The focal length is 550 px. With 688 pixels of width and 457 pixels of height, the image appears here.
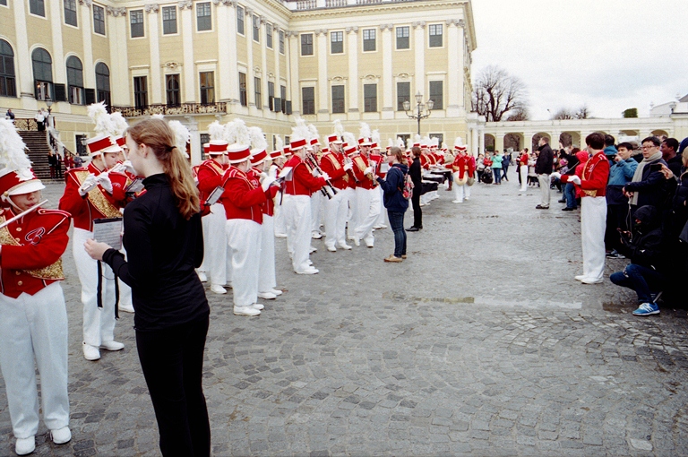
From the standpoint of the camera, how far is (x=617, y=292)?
304 inches

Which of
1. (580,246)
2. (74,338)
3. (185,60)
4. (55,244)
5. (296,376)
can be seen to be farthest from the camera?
(185,60)

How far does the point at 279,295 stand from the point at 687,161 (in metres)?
5.39

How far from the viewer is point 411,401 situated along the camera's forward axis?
4430 mm

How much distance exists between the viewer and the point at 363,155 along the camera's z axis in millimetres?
13406

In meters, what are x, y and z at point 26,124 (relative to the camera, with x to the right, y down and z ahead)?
(-18.32, -6.02, 32.00)

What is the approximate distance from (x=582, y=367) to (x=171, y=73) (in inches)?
1706

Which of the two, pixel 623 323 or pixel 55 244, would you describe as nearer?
pixel 55 244

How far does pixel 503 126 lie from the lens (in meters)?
70.9

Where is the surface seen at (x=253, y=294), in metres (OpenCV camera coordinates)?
(-1.17, 0.85, 7.13)

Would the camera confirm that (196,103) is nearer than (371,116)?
Yes

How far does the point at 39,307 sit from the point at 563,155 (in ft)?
62.4

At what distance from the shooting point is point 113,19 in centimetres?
4231

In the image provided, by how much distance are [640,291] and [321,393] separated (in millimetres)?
4432

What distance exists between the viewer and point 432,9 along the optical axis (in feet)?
159

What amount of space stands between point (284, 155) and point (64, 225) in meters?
11.1

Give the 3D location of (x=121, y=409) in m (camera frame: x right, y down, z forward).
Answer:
(-1.77, 1.44, 4.41)

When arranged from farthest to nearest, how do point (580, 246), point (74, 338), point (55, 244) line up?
1. point (580, 246)
2. point (74, 338)
3. point (55, 244)

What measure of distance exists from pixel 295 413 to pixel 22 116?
35202mm

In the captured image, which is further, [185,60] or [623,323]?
[185,60]

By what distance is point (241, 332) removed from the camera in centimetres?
627

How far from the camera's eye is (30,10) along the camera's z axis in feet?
110

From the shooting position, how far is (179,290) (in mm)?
2914
